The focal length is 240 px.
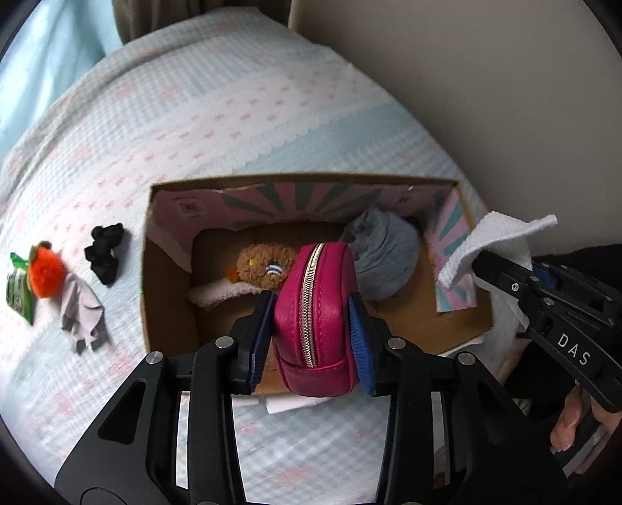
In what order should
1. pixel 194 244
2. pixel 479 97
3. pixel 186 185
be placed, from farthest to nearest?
pixel 479 97, pixel 194 244, pixel 186 185

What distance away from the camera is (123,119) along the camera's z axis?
0.286 m

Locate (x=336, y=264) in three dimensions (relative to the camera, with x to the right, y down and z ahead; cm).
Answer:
(1.2, 1.3, 12.0)

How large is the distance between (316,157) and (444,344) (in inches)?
10.86

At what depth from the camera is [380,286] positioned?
22.7 centimetres

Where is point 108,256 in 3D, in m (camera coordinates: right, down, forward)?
(-0.255, 0.022, 0.220)

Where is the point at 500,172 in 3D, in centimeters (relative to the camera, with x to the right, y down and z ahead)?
(43.0, -15.3, 40.8)

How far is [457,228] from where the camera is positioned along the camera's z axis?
23.1 cm

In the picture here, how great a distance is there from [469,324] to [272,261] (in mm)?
217

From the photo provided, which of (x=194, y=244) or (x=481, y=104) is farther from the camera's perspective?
(x=481, y=104)

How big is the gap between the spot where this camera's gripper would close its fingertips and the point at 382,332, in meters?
0.056

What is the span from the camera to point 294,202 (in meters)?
0.234

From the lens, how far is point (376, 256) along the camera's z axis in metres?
0.220

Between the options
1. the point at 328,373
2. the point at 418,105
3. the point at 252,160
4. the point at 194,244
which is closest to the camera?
the point at 328,373

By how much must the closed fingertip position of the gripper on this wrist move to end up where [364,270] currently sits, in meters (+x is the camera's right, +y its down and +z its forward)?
(0.051, -0.004, 0.096)

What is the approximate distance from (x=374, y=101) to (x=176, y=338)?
473mm

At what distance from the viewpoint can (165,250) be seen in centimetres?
18.8

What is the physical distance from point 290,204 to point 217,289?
0.112 metres

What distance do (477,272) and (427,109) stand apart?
20.46 inches

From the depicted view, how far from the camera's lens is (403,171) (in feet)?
1.124

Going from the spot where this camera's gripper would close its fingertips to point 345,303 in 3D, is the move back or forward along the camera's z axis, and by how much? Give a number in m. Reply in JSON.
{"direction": "back", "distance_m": 0.027}

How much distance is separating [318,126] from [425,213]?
0.660ft

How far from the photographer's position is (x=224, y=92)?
0.331 metres

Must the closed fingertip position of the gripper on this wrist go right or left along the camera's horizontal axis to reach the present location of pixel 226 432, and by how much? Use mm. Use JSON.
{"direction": "left", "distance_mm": 21}

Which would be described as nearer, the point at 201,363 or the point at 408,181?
the point at 201,363

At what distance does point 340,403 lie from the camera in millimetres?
233

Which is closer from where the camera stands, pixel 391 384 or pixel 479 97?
pixel 391 384
